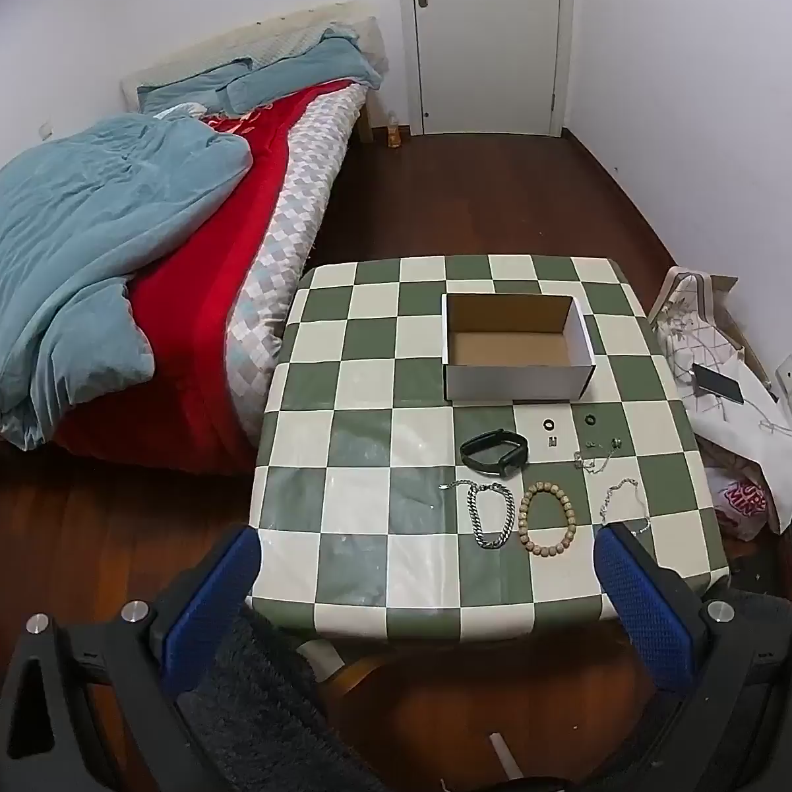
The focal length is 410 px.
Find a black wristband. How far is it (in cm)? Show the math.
Pixel: (493, 452)
Edges: (460, 447), (528, 456)
Size in pixels = sqrt((528 - 460)^2 + (456 - 447)^2) = 69 px
True size ≈ 7.6 cm
Depth = focal length * true size / size in pixels = 410 * 7.6 / 69 = 45.2 cm
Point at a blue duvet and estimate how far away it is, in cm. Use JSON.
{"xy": [93, 250], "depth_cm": 49.7}
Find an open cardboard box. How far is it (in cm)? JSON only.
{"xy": [518, 349], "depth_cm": 53.9}
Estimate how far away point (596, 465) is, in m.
0.444
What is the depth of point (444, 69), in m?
1.662
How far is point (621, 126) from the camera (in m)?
1.332
